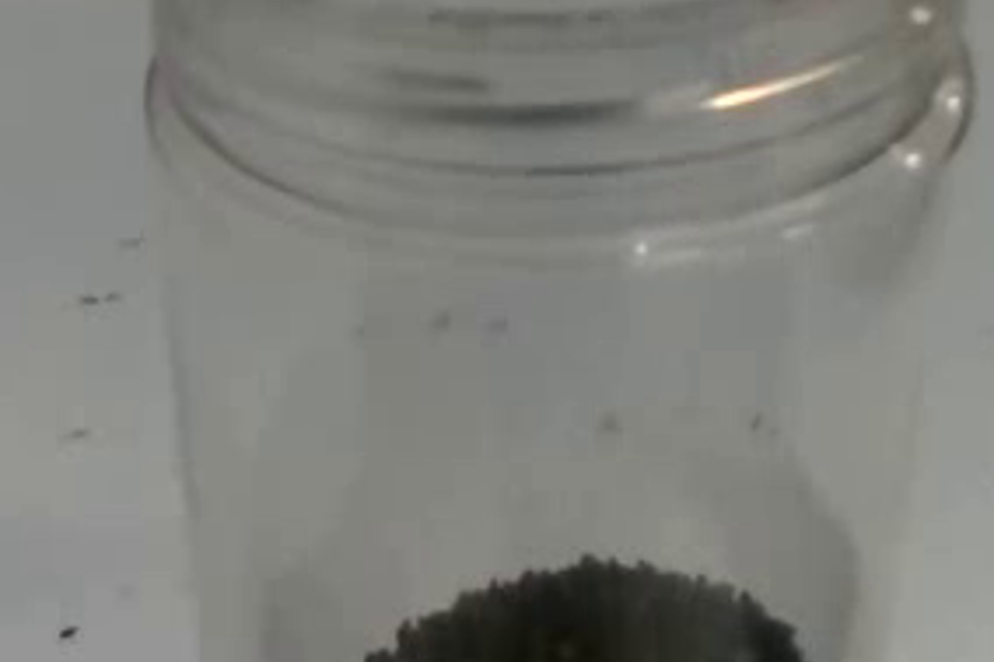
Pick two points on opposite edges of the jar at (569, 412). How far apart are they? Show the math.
True size ≈ 5.9 cm
Endpoints: (180, 418), (915, 407)
Size in pixels = √((915 − 180)² + (418 − 407)²) = 735 px
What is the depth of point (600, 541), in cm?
16.0
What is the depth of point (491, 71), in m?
0.140
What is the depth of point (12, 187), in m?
0.504
